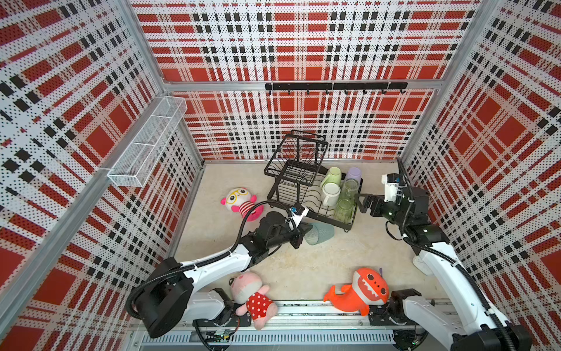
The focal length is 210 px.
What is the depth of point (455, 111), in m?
0.879
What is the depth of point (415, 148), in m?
1.154
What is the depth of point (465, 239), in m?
0.830
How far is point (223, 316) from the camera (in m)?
0.643
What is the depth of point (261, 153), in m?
1.267
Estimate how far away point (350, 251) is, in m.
0.906
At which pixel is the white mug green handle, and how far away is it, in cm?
(334, 175), 101.1 cm
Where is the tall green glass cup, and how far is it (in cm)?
(347, 199), 92.6 cm
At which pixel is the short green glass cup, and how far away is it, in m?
(345, 216), 0.935 m
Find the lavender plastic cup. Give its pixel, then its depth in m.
(353, 172), 0.979 m
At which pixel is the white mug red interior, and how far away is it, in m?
(331, 191), 0.966 m
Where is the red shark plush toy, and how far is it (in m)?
(369, 287), 0.729 m
